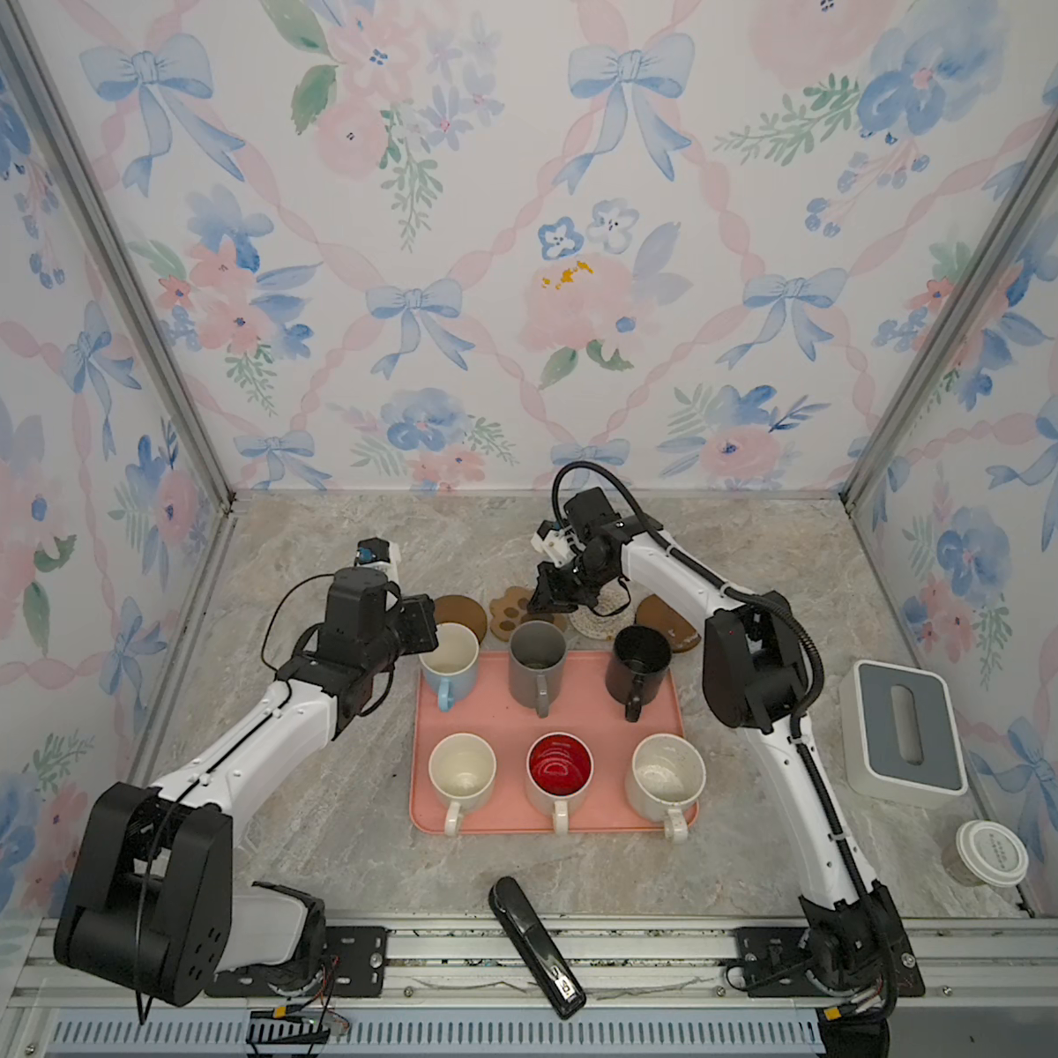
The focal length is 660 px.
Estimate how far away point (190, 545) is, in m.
1.17
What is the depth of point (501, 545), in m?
1.16
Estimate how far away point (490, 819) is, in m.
0.85
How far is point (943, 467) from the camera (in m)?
1.03
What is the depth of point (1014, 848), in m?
0.77
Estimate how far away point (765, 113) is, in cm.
79.8
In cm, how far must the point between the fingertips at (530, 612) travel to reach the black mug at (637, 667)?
19.4
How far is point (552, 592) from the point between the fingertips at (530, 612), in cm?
10.9
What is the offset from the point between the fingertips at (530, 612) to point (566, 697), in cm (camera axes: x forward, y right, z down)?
-8.5, 5.0, 12.0
